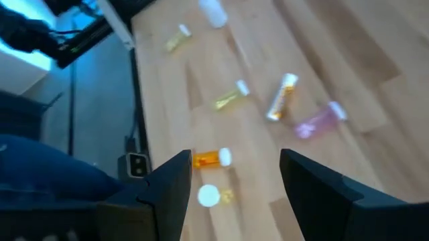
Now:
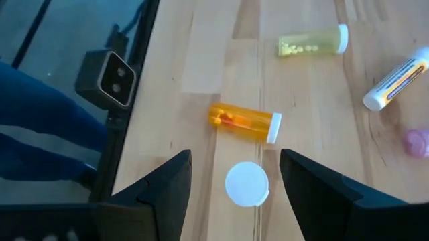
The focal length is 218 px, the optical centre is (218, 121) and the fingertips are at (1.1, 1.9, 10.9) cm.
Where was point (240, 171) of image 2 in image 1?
[210, 188]
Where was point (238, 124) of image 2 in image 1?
[208, 161]
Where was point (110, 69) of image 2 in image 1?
[132, 162]
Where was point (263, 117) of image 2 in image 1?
[217, 153]
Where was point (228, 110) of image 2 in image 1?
[201, 155]
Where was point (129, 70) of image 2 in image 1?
[142, 157]
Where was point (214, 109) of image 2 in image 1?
[194, 158]
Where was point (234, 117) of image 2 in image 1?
[205, 159]
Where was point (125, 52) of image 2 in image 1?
[136, 147]
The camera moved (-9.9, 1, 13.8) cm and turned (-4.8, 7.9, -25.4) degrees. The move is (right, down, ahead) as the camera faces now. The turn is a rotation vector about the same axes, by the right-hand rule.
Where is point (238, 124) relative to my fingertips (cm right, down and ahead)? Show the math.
Same point in image 1: (208, 161)
Lens distortion: small
Corrected for the turn = (208, 161) rotated by (4.8, -7.9, 25.4) degrees = (166, 129)
Shift in x = 166 - 238 = -72 px
Pixels from centre = 166 - 218 = -52 px
Depth = (focal length * move right - pixels from centre * move ahead) / shift = (218 * (-9.9) - (-52) * 13.8) / (-72) = (-2158.2 - (-717.6)) / (-72) = -1440.6 / (-72) = 20.0 cm
Right of the camera = (x - centre x) * depth / focal length = (238 - 218) * 20.0 / 218 = 1.8 cm
Down from the camera = (y - centre y) * depth / focal length = (124 - 121) * 20.0 / 218 = 0.3 cm
From the fingertips = (right, down, depth) - fingertips = (1.8, 0.3, 20.0) - (1.1, 1.9, 10.9) = (0.7, -1.6, 9.1) cm
Between the fingers? no
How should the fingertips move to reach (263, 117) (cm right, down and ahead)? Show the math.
Same point in image 1: (217, 153)
Lens distortion: small
Corrected for the turn = (217, 153) rotated by (4.8, -7.9, 25.4) degrees = (178, 125)
Shift in x = 178 - 263 = -85 px
Pixels from centre = 178 - 218 = -40 px
Depth = (focal length * move right - pixels from centre * move ahead) / shift = (218 * (-9.9) - (-40) * 13.8) / (-85) = (-2158.2 - (-552)) / (-85) = -1606.2 / (-85) = 18.9 cm
Right of the camera = (x - centre x) * depth / focal length = (263 - 218) * 18.9 / 218 = 3.9 cm
Down from the camera = (y - centre y) * depth / focal length = (117 - 121) * 18.9 / 218 = -0.3 cm
From the fingertips = (right, down, depth) - fingertips = (3.9, -0.3, 18.9) - (1.1, 1.9, 10.9) = (2.8, -2.2, 8.0) cm
Between the fingers? no
